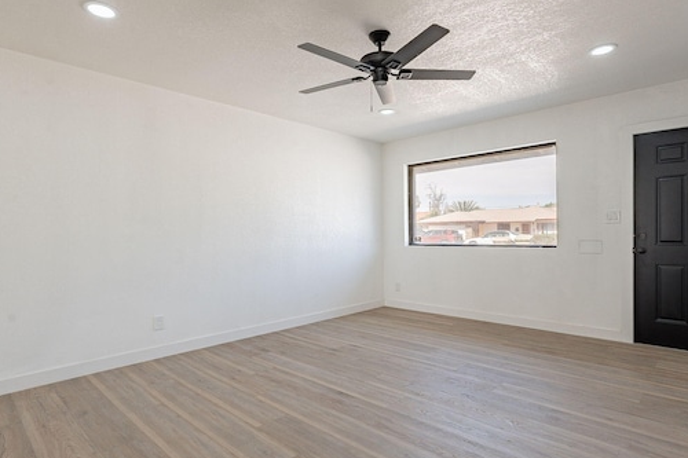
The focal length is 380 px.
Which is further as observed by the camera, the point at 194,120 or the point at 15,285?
the point at 194,120

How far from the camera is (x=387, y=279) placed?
6181 mm

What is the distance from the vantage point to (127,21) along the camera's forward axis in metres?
2.55

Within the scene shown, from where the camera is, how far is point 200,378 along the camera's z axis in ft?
10.3

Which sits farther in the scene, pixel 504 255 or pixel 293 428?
pixel 504 255

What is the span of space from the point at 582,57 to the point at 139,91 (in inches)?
153

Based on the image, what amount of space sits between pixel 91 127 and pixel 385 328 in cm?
371

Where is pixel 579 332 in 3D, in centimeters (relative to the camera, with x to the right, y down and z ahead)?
(263, 116, 428)

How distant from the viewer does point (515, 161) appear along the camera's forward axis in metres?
4.98

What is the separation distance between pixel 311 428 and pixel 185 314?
7.05 ft

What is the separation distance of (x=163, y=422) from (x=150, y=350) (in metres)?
1.41

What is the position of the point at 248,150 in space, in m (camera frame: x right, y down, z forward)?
(-1.10, -0.90, 4.43)

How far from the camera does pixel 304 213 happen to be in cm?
502

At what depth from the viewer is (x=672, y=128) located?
377 cm

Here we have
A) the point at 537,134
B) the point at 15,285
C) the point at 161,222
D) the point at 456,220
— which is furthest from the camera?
the point at 456,220

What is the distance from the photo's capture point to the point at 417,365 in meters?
3.39

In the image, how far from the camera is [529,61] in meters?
3.21

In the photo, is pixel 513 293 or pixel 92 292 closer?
pixel 92 292

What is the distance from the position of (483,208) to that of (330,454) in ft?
13.4

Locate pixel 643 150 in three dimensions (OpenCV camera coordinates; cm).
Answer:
(307, -80, 396)

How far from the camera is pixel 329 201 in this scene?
210 inches

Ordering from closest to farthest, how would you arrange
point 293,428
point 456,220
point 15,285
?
point 293,428 → point 15,285 → point 456,220

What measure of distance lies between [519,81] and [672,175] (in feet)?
5.89
